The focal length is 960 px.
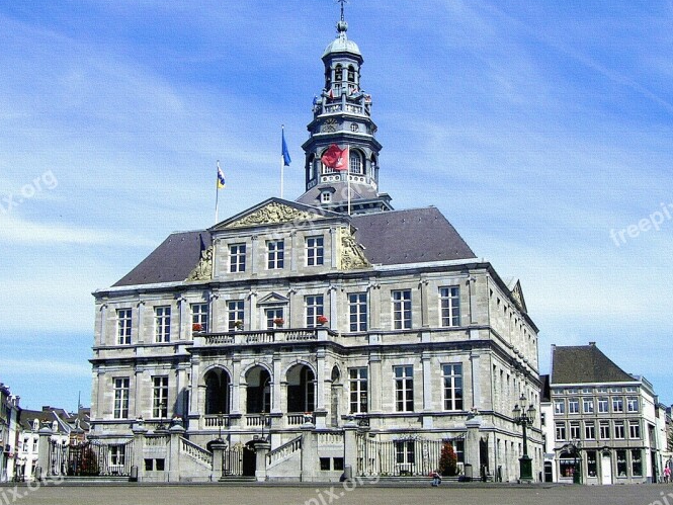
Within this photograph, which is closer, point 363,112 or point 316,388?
point 316,388

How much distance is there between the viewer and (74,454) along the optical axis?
171ft

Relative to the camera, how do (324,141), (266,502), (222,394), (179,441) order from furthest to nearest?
(324,141), (222,394), (179,441), (266,502)

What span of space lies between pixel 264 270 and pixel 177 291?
5.96 metres

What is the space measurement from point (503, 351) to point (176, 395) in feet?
63.4

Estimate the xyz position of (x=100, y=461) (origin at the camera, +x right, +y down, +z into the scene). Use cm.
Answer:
(-1305, 1159, 5318)

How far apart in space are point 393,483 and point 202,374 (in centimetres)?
1509

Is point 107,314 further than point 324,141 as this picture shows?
No

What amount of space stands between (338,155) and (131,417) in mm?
21280

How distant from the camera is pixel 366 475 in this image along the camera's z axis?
45959 millimetres

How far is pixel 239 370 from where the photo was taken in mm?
52160

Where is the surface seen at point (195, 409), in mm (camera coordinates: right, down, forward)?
(-7750, 8643, 52866)

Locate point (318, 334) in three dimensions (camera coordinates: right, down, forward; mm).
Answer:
(-971, 4374, 51088)

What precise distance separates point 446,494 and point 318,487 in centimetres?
686

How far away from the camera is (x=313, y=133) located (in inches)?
2877

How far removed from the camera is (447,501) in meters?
28.0

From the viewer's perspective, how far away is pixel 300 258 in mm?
55598

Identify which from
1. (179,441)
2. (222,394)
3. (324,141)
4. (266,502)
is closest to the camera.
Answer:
(266,502)

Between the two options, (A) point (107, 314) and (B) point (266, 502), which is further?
(A) point (107, 314)

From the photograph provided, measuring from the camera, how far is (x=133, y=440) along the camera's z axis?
4762 cm

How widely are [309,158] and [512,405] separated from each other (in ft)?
86.0

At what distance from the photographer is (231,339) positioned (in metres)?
53.1

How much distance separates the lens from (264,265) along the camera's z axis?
185 ft
